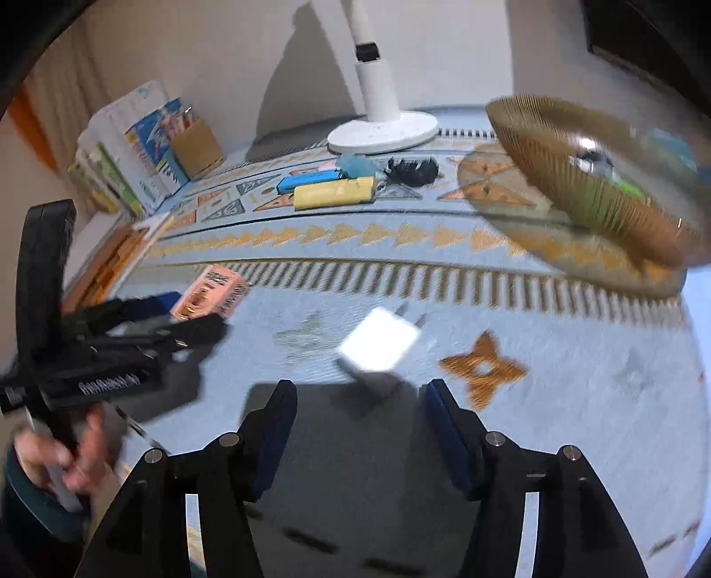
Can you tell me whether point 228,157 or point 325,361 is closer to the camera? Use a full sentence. Checking point 228,157 against point 325,361, the one with less depth is point 325,361.
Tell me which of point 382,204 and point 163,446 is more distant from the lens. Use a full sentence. Measured from the camera, the farther of point 382,204 and point 163,446 is point 382,204.
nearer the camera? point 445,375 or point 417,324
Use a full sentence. In the depth comparison of point 445,375 and point 417,324, the closer one is point 445,375.
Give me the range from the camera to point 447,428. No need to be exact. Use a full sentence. In this image, the depth of point 447,428 is roughly 9 centimetres.
